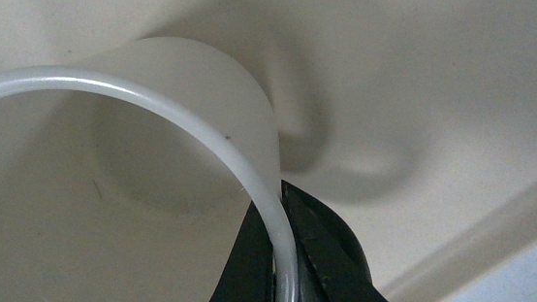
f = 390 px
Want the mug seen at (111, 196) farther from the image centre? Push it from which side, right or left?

right

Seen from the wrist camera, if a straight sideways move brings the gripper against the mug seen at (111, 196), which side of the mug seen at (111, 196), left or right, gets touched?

right

